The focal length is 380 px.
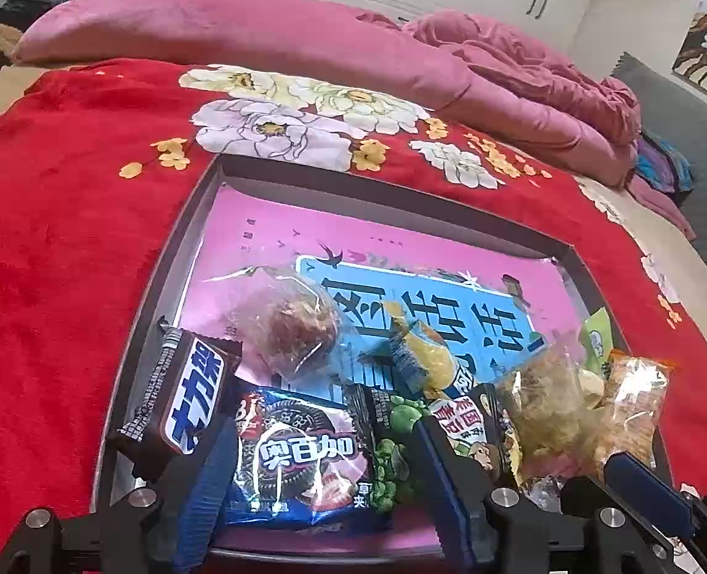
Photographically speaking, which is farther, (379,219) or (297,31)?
(297,31)

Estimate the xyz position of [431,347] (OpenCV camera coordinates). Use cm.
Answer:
(3.7, 2.8, 17.4)

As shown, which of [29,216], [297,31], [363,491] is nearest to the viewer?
[363,491]

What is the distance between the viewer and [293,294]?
0.535ft

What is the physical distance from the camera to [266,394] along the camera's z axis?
133 mm

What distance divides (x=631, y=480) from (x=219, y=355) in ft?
0.616

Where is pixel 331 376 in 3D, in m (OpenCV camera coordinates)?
(-0.009, 0.037, 0.154)

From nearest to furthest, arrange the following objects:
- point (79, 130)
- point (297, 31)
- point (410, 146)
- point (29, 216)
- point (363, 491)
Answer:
point (363, 491) < point (29, 216) < point (79, 130) < point (410, 146) < point (297, 31)

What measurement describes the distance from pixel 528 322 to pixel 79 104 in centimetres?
46.3

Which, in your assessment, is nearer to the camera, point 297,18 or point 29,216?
point 29,216

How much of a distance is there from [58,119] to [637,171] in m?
1.597

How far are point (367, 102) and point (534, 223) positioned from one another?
248mm

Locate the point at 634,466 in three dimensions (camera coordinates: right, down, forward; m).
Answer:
(0.127, 0.074, 0.119)

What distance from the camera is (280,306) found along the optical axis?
16.1 cm

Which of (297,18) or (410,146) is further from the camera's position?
(297,18)

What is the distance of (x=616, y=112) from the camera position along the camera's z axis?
0.709m

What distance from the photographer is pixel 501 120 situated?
23.58 inches

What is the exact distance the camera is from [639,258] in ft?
1.371

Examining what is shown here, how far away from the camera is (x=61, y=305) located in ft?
0.489

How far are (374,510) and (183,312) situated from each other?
12.5 cm

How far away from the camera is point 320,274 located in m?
0.221

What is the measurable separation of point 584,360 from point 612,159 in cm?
85.8

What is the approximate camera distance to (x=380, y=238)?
0.860 feet
